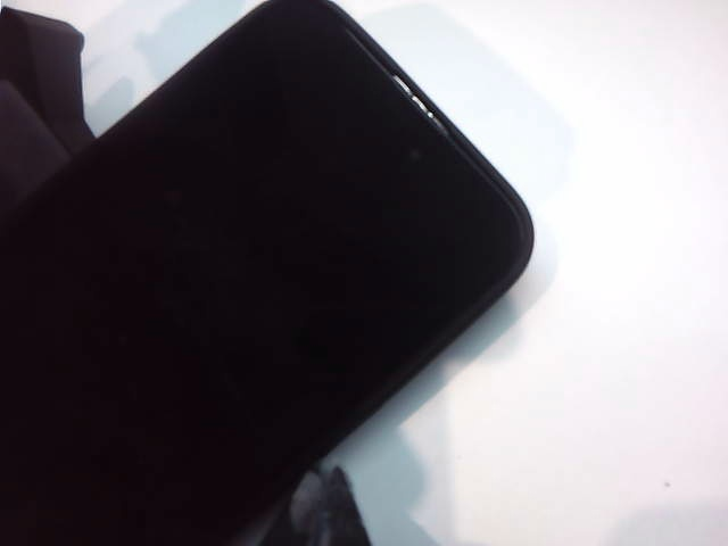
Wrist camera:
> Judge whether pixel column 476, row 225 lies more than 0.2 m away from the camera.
No.
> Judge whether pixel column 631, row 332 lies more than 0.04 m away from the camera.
Yes.
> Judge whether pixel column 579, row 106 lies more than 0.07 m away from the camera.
Yes.
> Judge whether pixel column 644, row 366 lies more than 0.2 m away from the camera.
No.
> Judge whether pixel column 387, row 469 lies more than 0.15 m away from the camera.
No.
